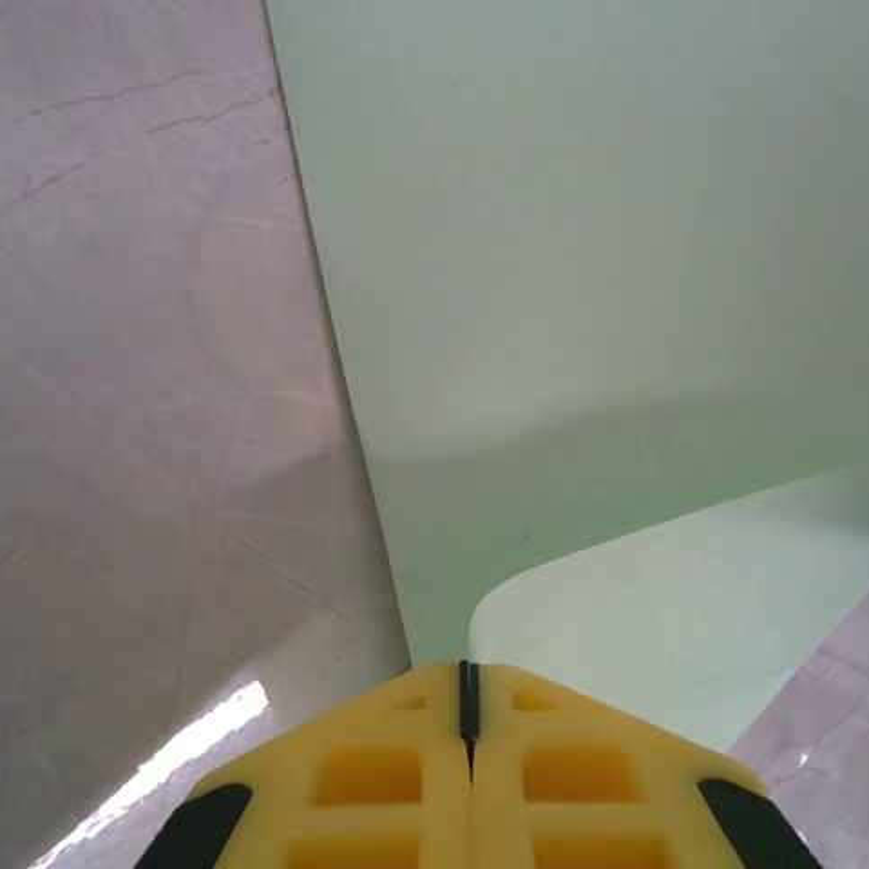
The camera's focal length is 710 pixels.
**Question:** how far r the fingers from the thin pale green paper sheet at pixel [654, 248]
**Answer:** 10.4 centimetres.

